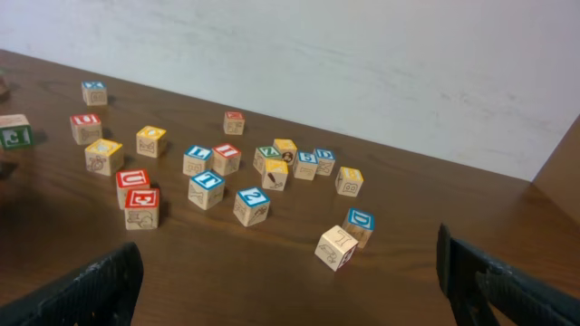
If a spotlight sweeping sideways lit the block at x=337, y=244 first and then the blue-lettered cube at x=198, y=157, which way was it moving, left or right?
left

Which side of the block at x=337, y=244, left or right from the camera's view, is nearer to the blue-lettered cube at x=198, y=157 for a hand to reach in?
left

